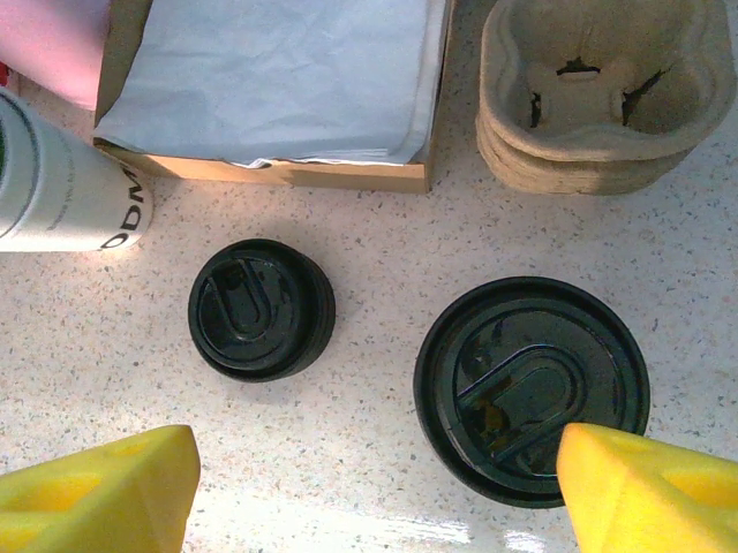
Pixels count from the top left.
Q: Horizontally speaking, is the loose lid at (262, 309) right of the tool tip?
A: no
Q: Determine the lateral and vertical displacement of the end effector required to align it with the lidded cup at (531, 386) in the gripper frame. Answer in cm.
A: 5.6 cm right, then 3.4 cm down
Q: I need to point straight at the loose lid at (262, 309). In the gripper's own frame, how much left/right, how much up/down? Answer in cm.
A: 6.5 cm left, then 5.9 cm down
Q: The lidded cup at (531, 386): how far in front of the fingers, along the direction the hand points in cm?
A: about 6.2 cm
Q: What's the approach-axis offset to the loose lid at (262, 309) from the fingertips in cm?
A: about 16.1 cm
